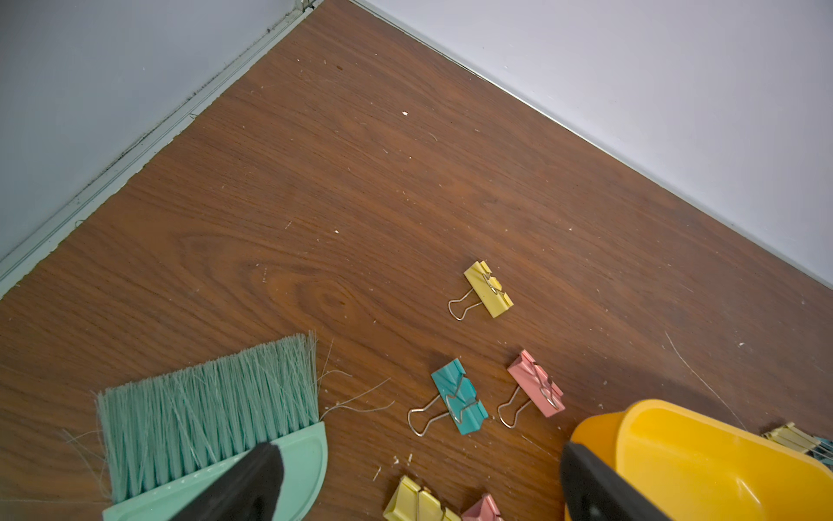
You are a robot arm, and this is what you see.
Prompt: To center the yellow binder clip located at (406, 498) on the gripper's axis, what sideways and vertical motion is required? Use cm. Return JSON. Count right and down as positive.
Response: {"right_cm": -0.8, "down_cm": 13.0}

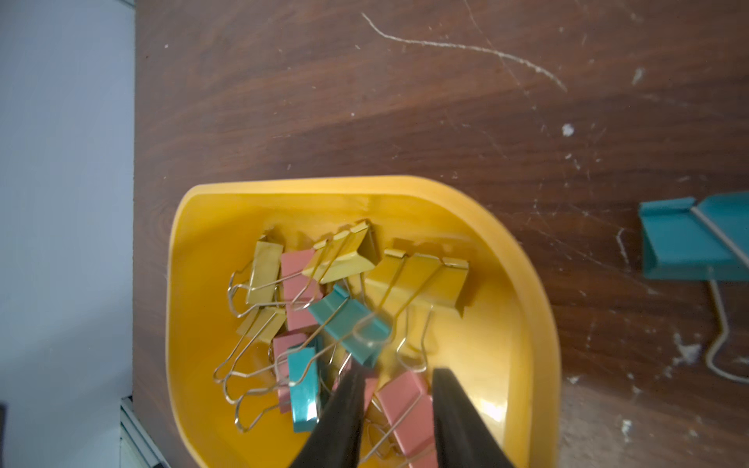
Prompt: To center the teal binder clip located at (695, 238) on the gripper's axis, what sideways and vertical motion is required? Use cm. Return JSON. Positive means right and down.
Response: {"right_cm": 10.5, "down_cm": -4.8}

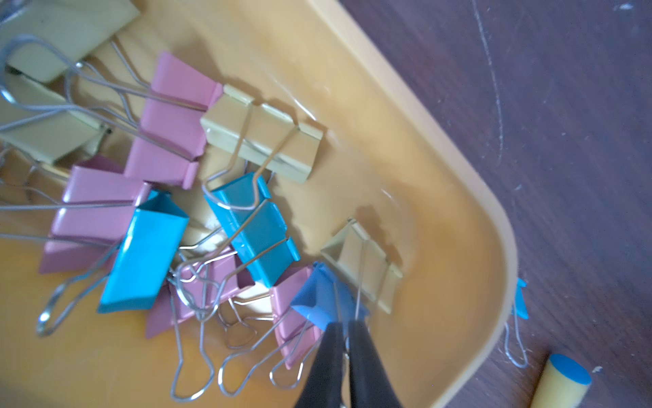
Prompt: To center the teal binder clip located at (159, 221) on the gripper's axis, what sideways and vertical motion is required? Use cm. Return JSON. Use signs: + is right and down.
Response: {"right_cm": -8.4, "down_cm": -3.3}

